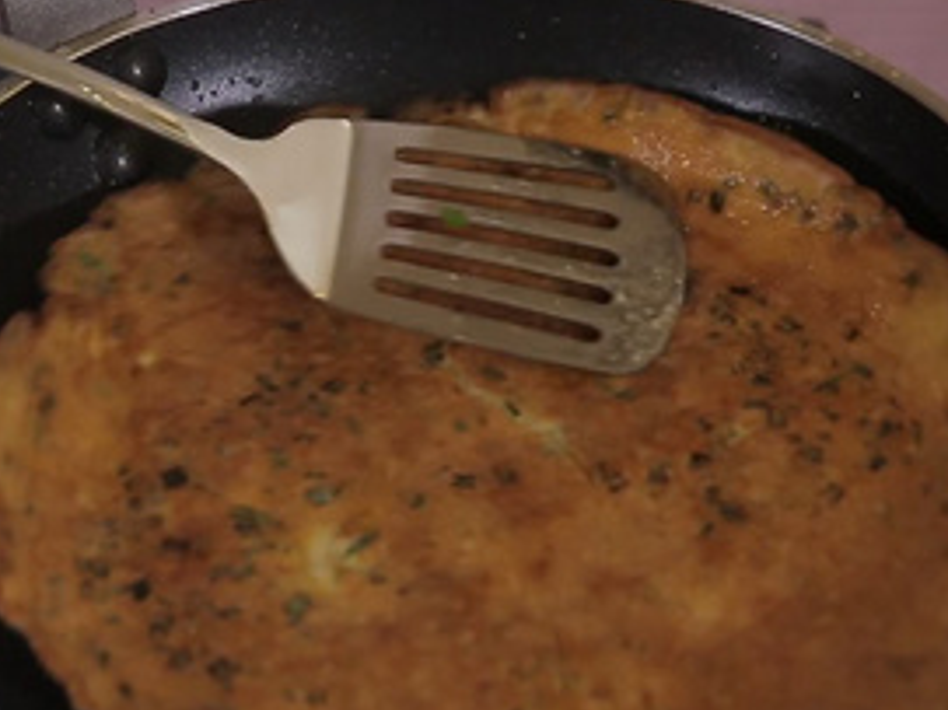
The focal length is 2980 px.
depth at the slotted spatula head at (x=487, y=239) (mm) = 625
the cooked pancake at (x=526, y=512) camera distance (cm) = 58.7
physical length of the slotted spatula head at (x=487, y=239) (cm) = 9.1
